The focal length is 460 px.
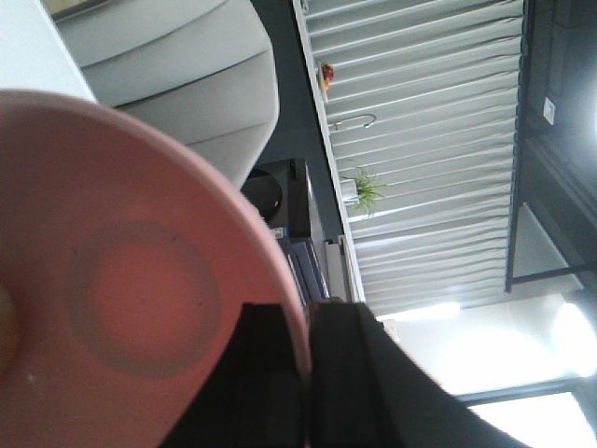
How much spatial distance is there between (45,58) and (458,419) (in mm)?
509

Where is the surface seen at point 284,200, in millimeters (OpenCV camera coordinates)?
(-47, -56, 1995)

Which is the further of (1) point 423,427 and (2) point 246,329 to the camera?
(2) point 246,329

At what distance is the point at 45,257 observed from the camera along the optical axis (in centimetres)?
15.6

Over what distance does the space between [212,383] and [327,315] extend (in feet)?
0.11

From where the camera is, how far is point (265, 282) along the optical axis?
0.445ft

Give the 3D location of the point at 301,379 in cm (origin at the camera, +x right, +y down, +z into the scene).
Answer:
(0.1, 3.1, 8.7)

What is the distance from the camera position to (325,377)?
0.09 m

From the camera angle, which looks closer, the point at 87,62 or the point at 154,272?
the point at 154,272

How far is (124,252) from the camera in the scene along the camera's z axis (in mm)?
155

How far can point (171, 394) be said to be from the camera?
0.15 m

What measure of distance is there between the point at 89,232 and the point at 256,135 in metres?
0.94

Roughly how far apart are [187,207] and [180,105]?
0.95 m

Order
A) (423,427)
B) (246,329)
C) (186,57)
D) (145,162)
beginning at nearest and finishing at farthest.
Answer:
(423,427)
(246,329)
(145,162)
(186,57)

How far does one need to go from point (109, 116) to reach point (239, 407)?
0.07m

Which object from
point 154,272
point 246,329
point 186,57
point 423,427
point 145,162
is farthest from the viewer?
point 186,57

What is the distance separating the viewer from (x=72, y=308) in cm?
16.4

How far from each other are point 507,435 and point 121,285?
12.9 cm

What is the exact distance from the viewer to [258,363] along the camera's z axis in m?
0.09

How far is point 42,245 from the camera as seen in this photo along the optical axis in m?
0.15

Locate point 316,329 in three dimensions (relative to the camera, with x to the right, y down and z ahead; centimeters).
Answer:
(0.5, 2.5, 10.0)

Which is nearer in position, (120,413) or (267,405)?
(267,405)

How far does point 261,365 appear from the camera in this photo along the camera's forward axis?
0.09 m
